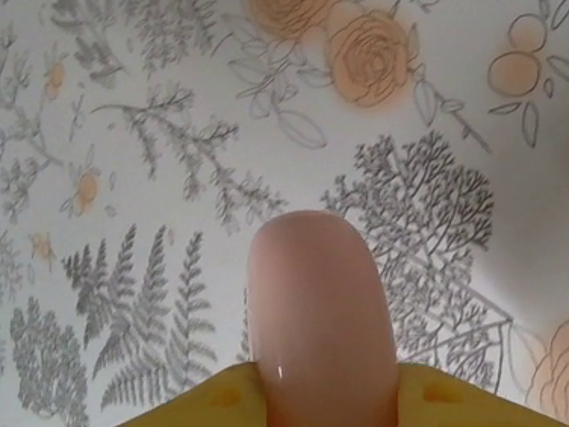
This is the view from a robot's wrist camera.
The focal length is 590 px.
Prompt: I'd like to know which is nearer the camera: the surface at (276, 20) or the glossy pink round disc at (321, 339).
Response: I'd say the glossy pink round disc at (321, 339).

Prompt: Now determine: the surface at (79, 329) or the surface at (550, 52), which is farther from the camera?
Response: The surface at (79, 329), it's more distant.

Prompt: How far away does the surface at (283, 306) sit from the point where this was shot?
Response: 8.6cm or so.

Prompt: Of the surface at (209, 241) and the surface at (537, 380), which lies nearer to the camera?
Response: The surface at (537, 380) sits closer.

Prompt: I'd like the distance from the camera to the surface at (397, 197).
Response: About 16.1cm from the camera.

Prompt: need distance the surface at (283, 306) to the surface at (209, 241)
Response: I get 12.6cm.

